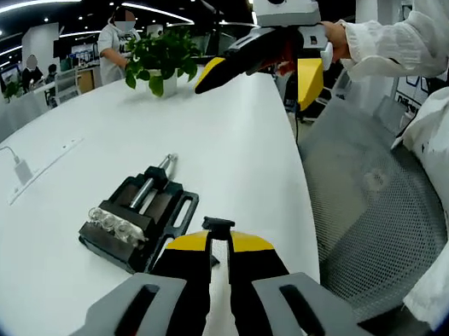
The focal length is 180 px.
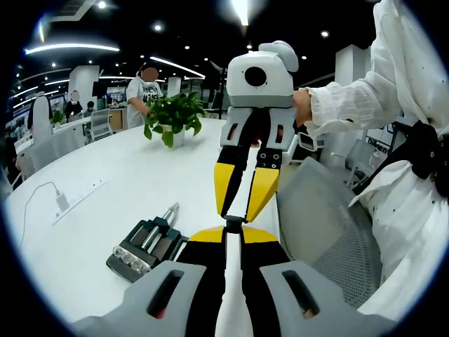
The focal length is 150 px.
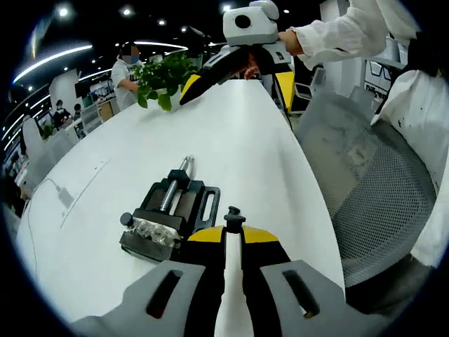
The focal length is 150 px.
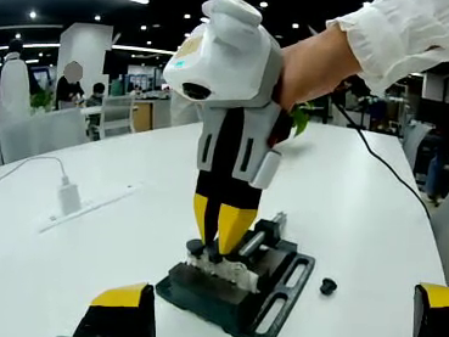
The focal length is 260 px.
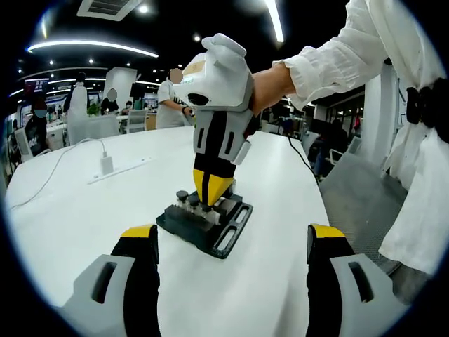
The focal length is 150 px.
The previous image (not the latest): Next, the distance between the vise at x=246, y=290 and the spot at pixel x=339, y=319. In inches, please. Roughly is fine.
Best guess: 4 inches.
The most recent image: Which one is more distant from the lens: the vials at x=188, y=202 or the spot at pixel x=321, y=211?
I think the spot at pixel x=321, y=211.
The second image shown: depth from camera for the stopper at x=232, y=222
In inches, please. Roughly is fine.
I'd say 5 inches.
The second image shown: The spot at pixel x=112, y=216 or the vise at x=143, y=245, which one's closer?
It looks like the vise at x=143, y=245 is nearer.
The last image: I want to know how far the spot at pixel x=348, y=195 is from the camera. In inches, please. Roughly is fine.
11 inches or so.
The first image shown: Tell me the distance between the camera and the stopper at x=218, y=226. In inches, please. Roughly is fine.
It's about 5 inches away.
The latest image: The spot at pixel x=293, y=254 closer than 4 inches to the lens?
No
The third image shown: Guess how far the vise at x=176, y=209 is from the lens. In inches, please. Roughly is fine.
8 inches or so.
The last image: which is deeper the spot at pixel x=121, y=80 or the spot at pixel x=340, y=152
The spot at pixel x=121, y=80 is the farther one.
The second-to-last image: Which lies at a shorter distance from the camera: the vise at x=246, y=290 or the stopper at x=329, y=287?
Looks like the vise.
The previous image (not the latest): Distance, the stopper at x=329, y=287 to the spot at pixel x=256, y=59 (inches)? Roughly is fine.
It comes to 9 inches.
